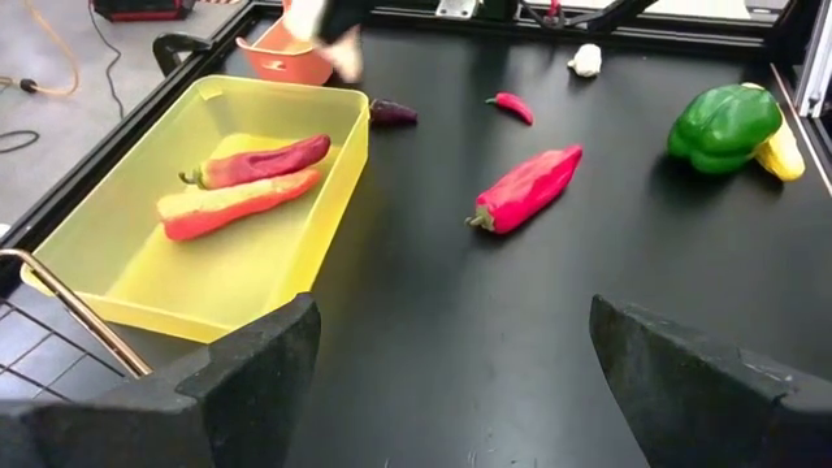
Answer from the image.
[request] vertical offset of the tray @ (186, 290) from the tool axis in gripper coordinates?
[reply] down 0.106 meters
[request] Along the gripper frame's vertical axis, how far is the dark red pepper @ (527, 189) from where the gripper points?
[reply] down 0.031 meters
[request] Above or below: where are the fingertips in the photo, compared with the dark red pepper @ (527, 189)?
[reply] below
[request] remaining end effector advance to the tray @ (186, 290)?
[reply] about 0.219 meters
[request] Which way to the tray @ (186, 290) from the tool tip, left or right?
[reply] left
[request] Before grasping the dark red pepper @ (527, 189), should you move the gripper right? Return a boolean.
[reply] true
